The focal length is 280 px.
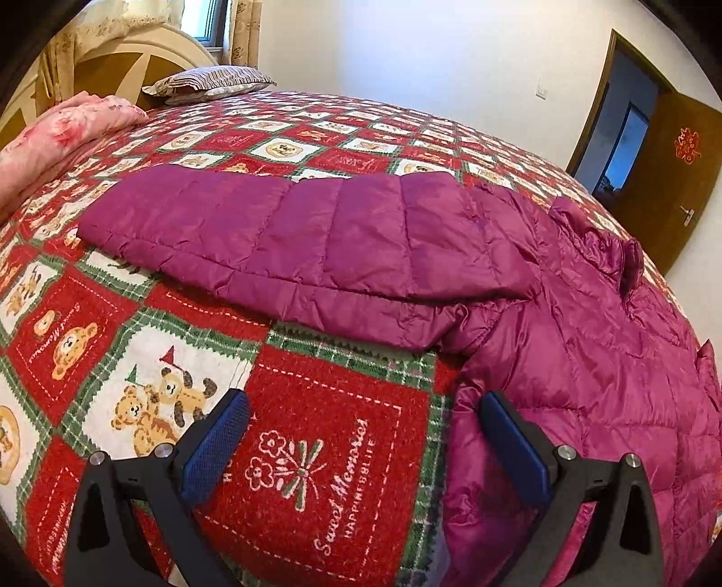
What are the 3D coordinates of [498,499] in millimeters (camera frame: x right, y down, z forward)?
(48, 68, 73)

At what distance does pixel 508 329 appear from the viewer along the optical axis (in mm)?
115

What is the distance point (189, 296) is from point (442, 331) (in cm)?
13.2

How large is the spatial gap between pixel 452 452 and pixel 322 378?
2.42 inches

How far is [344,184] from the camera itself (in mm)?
195

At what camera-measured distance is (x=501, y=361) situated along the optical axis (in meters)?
0.11

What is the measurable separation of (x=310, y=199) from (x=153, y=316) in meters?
0.13

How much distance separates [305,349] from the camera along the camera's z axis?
12.2 centimetres

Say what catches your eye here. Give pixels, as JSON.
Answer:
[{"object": "striped pillow", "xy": [211, 81]}, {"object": "brown door", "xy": [676, 171]}, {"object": "folded pink blanket", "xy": [59, 131]}]

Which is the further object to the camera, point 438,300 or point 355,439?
point 438,300

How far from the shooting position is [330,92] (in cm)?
152.9

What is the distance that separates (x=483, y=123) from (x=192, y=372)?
7.023ft

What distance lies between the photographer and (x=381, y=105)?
837mm

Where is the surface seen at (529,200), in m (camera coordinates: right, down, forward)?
(0.158, -0.103, 0.217)

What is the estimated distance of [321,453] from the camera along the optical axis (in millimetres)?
93

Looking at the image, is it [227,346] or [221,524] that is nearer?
[221,524]

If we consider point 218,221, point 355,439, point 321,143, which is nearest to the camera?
point 355,439

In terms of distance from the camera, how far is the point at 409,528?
77mm
